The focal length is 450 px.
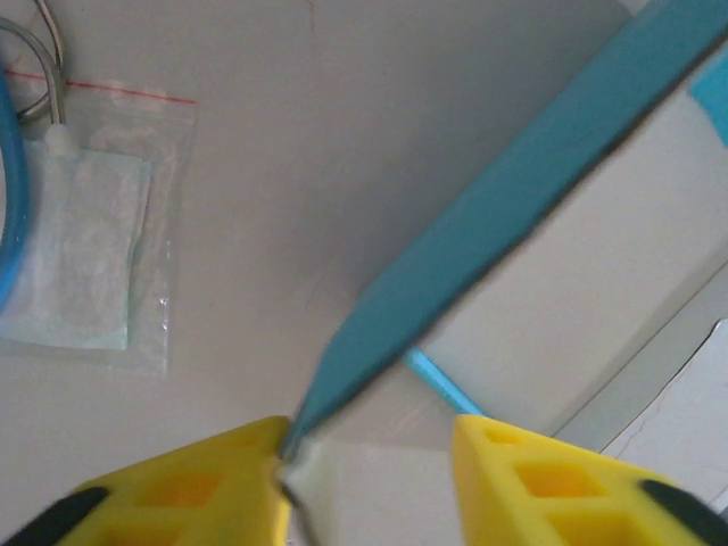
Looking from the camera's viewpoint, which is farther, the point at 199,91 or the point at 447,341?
the point at 447,341

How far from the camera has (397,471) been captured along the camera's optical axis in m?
0.232

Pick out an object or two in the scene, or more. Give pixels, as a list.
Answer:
- small clear plastic packet [90, 226]

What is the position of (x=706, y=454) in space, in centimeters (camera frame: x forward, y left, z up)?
(25.4, -19.6, -10.4)

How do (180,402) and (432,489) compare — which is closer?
(180,402)

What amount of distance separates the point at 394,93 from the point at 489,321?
4.75 inches

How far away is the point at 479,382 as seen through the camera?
0.231 metres

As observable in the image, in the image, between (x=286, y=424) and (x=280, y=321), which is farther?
(x=280, y=321)

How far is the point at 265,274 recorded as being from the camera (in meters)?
0.211

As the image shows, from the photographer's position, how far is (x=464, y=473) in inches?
3.28

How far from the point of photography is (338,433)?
0.225 metres

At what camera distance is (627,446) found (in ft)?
0.809

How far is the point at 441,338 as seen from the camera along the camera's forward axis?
0.225 m

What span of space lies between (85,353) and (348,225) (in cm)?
13.6

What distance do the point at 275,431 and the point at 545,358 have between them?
0.616ft

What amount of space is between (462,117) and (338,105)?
0.059 metres

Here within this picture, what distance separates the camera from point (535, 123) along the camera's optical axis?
0.214 metres

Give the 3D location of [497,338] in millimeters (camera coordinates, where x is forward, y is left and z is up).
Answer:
(229, -68, -34)
